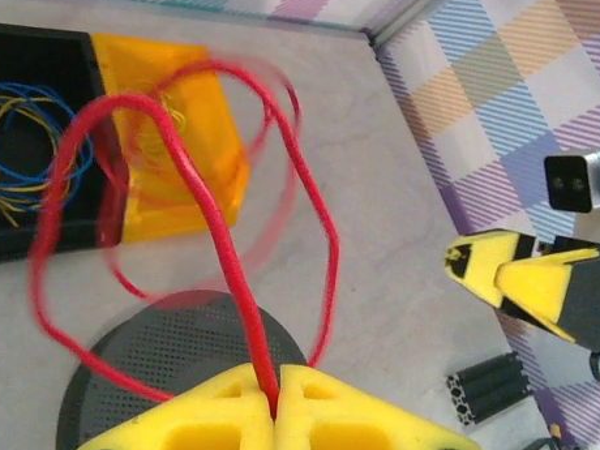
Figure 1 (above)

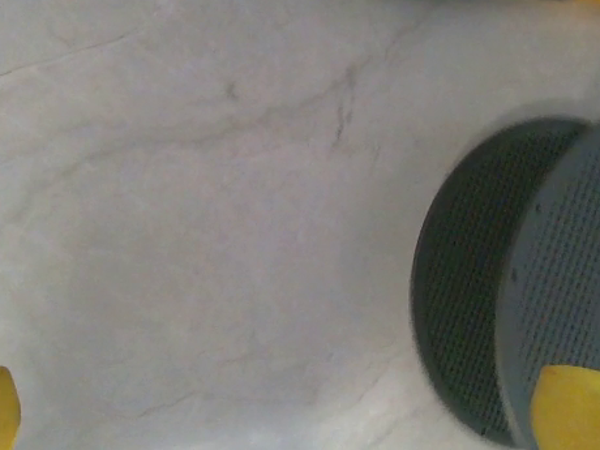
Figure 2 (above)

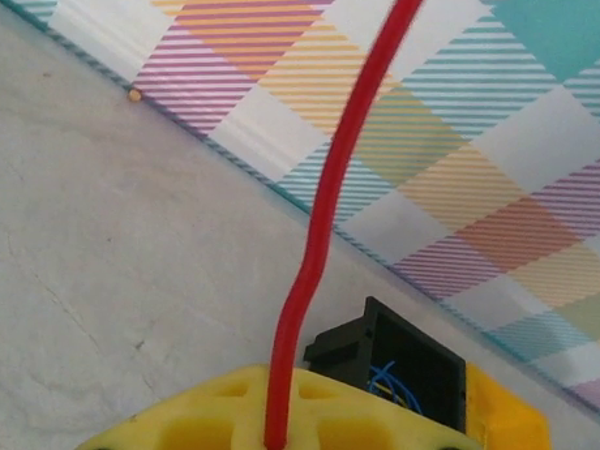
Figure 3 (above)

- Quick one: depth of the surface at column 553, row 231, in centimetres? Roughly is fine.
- 53 centimetres
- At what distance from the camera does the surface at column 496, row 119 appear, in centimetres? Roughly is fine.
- 44 centimetres
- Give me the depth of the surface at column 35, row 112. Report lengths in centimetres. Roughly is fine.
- 39 centimetres
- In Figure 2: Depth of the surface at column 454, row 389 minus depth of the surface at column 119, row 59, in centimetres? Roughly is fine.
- 7 centimetres
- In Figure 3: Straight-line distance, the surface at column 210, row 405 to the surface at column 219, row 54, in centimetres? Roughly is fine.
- 40 centimetres
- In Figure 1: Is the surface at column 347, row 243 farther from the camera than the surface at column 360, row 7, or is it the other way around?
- the surface at column 360, row 7
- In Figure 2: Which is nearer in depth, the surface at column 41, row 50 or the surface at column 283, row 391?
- the surface at column 41, row 50
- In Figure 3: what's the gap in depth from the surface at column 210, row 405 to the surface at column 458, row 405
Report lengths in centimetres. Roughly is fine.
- 36 centimetres
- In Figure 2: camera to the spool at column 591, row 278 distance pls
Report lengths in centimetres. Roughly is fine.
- 23 centimetres
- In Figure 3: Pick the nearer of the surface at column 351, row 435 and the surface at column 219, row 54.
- the surface at column 351, row 435
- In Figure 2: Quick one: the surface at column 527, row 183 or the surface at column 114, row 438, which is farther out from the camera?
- the surface at column 527, row 183
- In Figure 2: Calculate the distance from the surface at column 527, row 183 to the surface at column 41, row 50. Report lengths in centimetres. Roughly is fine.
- 26 centimetres
